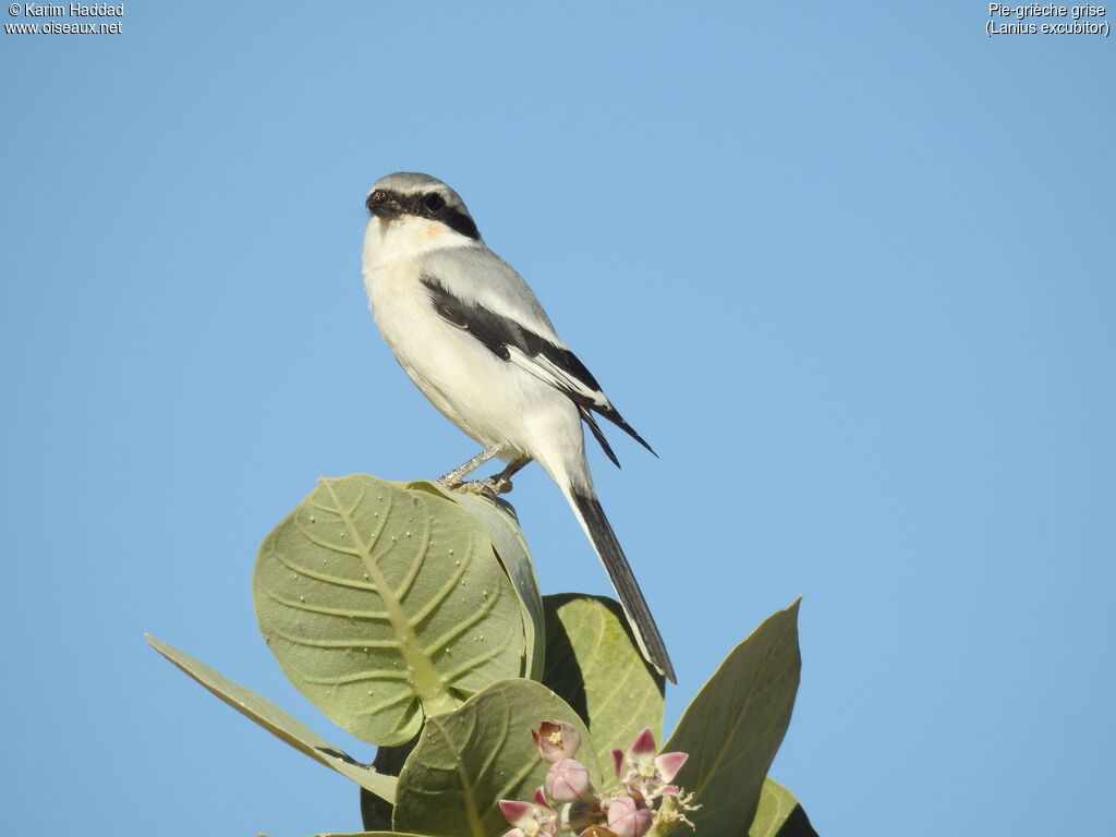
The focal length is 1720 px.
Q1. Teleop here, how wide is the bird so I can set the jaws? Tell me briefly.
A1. Best guess: 5.7 cm.

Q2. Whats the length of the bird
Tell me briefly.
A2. Estimated 24.0 cm.

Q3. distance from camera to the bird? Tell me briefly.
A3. Close to 70.7 cm.

